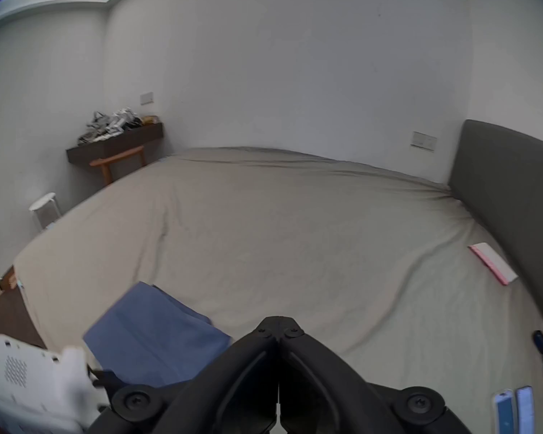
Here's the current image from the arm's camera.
How far into the scene is the spot at pixel (207, 263), counting from the camera?
A: 4.7 inches B: 18.5 inches C: 11.7 inches D: 7.4 inches
B

I'm trying to figure out if the spot at pixel (324, 112) or the spot at pixel (233, 351) is closer to the camera. Which?
A: the spot at pixel (324, 112) B: the spot at pixel (233, 351)
B

depth of the spot at pixel (412, 215)
A: 26.9 inches B: 16.9 inches C: 43.0 inches
A

How much greater is the camera distance to the spot at pixel (349, 225) than to the spot at pixel (412, 293)?
A: 20.2 inches B: 9.5 inches C: 43.0 inches
B

Tell me the distance between the camera and the spot at pixel (266, 213).
A: 14.8 inches B: 26.2 inches
B

How far is the spot at pixel (412, 293) located from the spot at pixel (324, 112)?
A: 19.9 inches B: 68.7 inches C: 30.1 inches D: 45.5 inches
D

What is the distance between the spot at pixel (233, 351) and the spot at pixel (207, 263), measured point to point?
A: 35.8 inches B: 7.9 inches C: 16.8 inches
C

